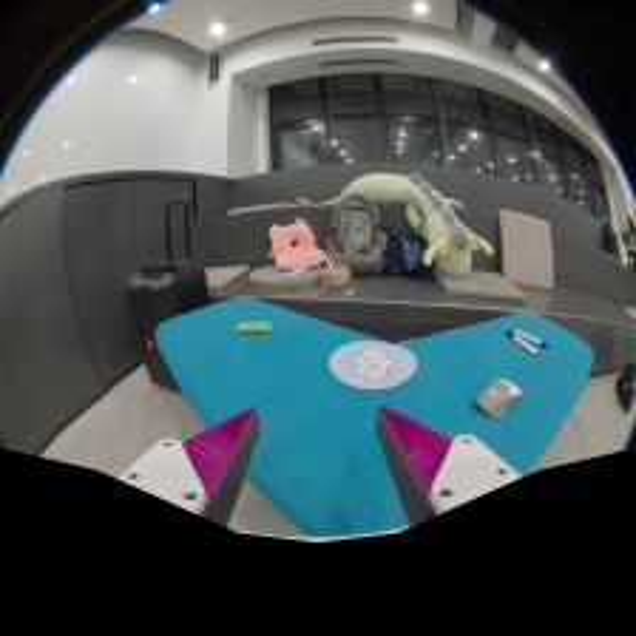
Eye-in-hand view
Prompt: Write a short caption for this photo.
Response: An open gripper faces a blue table with a few small items, with bags and a plush dragon on the bench behind.

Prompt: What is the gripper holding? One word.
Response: Nothing

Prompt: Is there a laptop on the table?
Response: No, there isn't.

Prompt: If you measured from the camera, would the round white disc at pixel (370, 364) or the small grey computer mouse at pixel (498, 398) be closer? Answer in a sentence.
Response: The small grey computer mouse is closer to the camera.

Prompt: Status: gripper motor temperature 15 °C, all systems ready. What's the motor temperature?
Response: 15 °C

